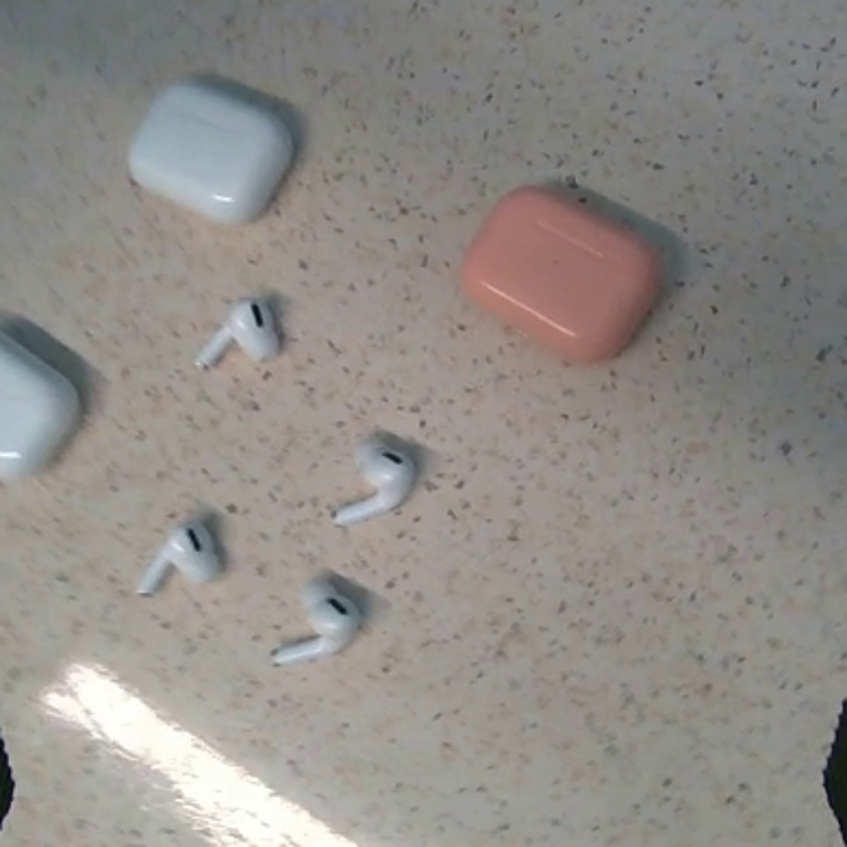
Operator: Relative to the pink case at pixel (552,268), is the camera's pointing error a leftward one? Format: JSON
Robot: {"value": "yes"}
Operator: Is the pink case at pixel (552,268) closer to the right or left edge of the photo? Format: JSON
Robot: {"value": "right"}
